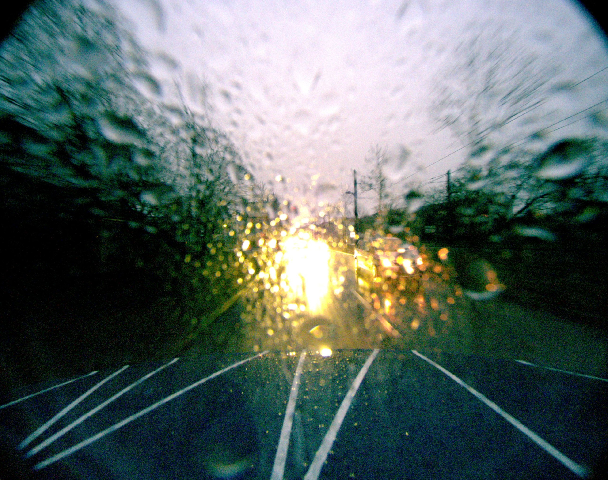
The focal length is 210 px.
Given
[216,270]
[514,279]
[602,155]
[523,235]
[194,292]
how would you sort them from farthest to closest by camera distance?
[523,235], [602,155], [216,270], [514,279], [194,292]

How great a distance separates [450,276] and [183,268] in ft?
33.0

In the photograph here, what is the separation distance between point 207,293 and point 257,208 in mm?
15040

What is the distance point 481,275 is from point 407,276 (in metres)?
3.12

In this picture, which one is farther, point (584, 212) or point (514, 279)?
point (584, 212)

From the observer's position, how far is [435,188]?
43.2m

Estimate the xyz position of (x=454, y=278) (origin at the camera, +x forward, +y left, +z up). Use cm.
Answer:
(748, -523, -128)

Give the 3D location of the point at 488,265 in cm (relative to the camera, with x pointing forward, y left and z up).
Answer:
(1094, -938, -118)

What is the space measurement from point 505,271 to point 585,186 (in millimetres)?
21909

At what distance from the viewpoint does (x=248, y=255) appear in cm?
2184

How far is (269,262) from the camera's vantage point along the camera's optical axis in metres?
14.3

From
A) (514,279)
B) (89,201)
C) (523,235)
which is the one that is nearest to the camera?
(89,201)

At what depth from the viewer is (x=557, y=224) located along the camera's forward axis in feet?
81.6

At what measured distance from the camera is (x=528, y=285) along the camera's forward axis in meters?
6.46

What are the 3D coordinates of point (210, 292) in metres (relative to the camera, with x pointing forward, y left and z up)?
(6.03, 2.67, -1.43)

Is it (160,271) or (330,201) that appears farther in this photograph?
(330,201)

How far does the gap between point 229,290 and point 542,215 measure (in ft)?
123

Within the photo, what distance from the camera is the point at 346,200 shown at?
27.3 meters

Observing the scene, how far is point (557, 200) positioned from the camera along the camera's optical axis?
25686 millimetres

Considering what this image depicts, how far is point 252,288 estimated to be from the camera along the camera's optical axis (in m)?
7.66

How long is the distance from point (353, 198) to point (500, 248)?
1795cm

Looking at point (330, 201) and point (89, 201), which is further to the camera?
point (330, 201)

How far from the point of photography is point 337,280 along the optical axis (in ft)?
28.6
